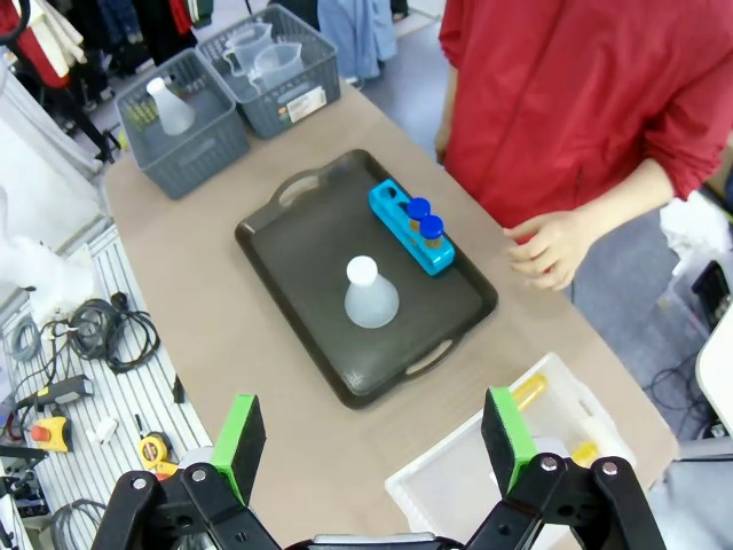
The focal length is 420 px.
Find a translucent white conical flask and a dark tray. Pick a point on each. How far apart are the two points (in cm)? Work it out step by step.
Translucent white conical flask: at (372, 300), depth: about 57.1 cm
Dark tray: at (301, 240), depth: about 71.6 cm
Offset in the image plane: about 15.6 cm
Depth offset = 71.6 - 57.1 = 14.5 cm
Straight-line distance = sqrt(offset in the image plane^2 + depth offset^2) = sqrt(15.6^2 + 14.5^2) = 21.3 cm
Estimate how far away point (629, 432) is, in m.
0.533
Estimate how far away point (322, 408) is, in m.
0.610
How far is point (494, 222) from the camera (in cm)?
69.0
